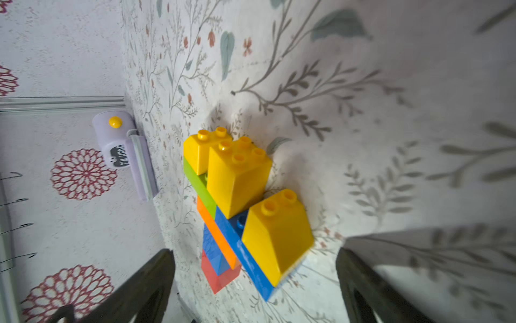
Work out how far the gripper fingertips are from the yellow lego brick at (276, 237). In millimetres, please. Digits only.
16

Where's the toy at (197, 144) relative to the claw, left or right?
left

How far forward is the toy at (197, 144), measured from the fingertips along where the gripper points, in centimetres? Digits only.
6.7

